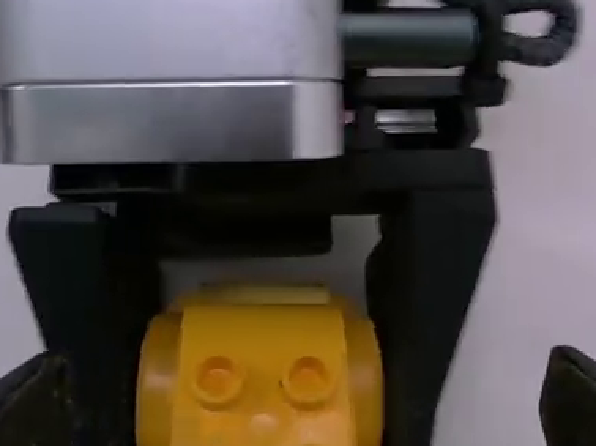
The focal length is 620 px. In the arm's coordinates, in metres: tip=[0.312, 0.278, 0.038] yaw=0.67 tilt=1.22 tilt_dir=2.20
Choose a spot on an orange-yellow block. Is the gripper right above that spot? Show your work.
Orange-yellow block: pixel (260, 380)
Spot straight below the gripper: (301, 412)
Gap right in the image ~ -0.007 m
Gap up in the image ~ 0.006 m
Image right, in the arm's axes = (cos(yaw), sin(yaw)) = (cos(0.67), sin(0.67)) = (0.784, 0.621)
Image up, in the arm's axes = (-sin(yaw), cos(yaw)) = (-0.621, 0.784)
Move = gap right * image right + gap up * image up = -0.007 * (0.784, 0.621) + 0.006 * (-0.621, 0.784) = (-0.009, 0.000) m
New position = tip + move = (0.312, 0.278) + (-0.009, 0.000) = (0.303, 0.278) m
Length of the move = sqrt((-0.009)**2 + 0.000**2) = 0.009 m
Lined up (within 0.02 m)? 0.009 < 0.02, so yes
